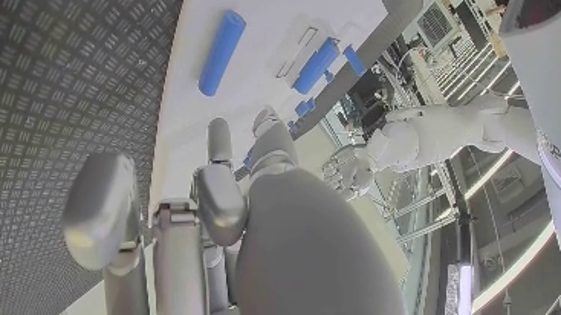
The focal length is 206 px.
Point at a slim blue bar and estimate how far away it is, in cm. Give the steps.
Pixel: (221, 51)
Edges: (201, 92), (237, 14)
Apparent size = sqrt((237 - 201)^2 + (92 - 14)^2) = 86 px
Physical size ≈ 4.9 cm
Distance = focal length * physical size / apparent size = 206 * 4.9 / 86 = 11.7 cm
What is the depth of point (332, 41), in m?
0.19
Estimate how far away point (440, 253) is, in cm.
191.7
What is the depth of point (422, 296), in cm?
172.5
